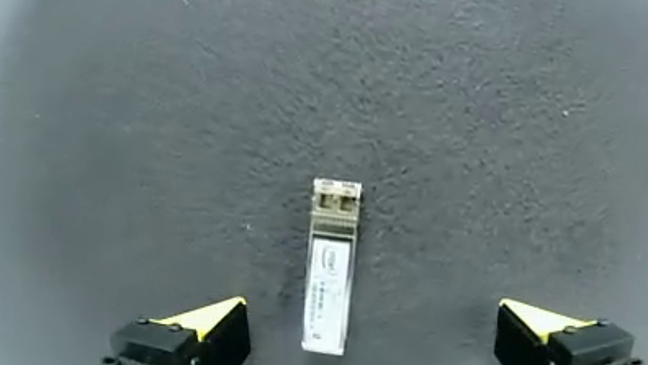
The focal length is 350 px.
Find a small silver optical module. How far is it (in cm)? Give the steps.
Position in the image: (334, 197)
Opposite edges: (308, 265), (352, 269)
Size in pixels = √((352 - 308)² + (269 - 265)²) = 44 px
Actual size ≈ 1.3 cm
Depth = focal length × actual size / size in pixels = 350 × 1.3 / 44 = 10.3 cm
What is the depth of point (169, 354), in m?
0.061
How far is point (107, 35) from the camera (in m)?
0.106
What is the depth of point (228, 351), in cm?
8.7
